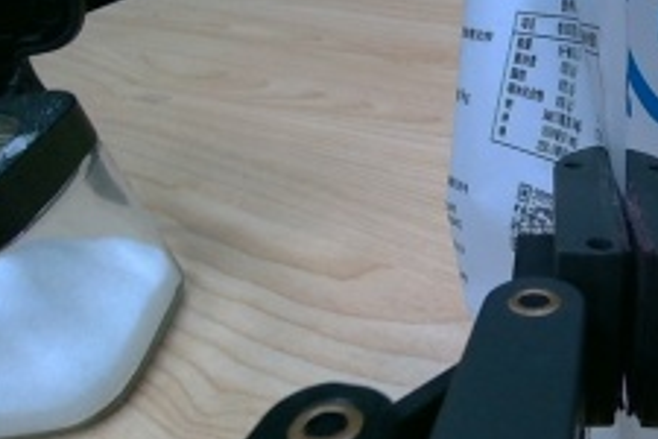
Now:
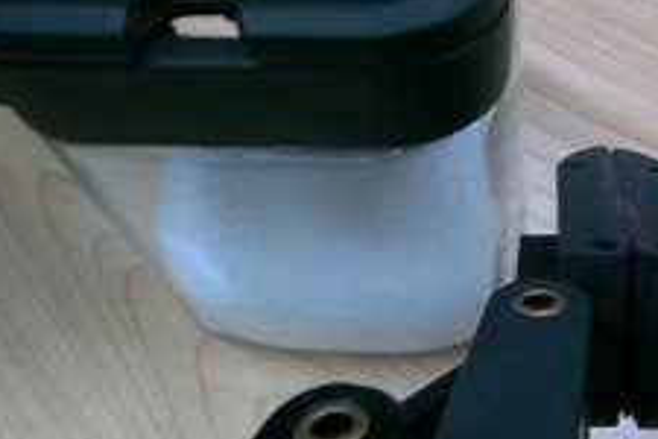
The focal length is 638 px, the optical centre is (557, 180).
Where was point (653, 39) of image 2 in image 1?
[331, 188]
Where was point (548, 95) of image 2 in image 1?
[234, 245]
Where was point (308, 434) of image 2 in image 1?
on the gripper
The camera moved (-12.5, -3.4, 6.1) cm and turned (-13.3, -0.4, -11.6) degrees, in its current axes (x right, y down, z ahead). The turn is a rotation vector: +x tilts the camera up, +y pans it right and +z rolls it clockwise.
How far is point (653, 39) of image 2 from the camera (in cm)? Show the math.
In image 1: (331, 188)
Lens distortion: small
With the camera's turn undone = (331, 188) rotated by (13.3, 0.4, 11.6) degrees = (347, -9)
Disparity in x = 347 − 653 = -306 px
Pixels from centre = 347 − 557 = -210 px
Depth = (focal length × move right − pixels from centre × move ahead) ÷ disparity = (638 × (-12.5) − (-210) × 6.1) ÷ (-306) = (-7975 − (-1281)) ÷ (-306) = -6694 ÷ (-306) = 21.9 cm
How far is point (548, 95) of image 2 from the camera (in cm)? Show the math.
In image 1: (234, 245)
Lens distortion: small
With the camera's turn undone = (234, 245) rotated by (13.3, 0.4, 11.6) degrees = (243, 30)
Disparity in x = 243 − 548 = -305 px
Pixels from centre = 243 − 557 = -314 px
Depth = (focal length × move right − pixels from centre × move ahead) ÷ disparity = (638 × (-12.5) − (-314) × 6.1) ÷ (-305) = (-7975 − (-1915.4)) ÷ (-305) = -6059.6 ÷ (-305) = 19.9 cm
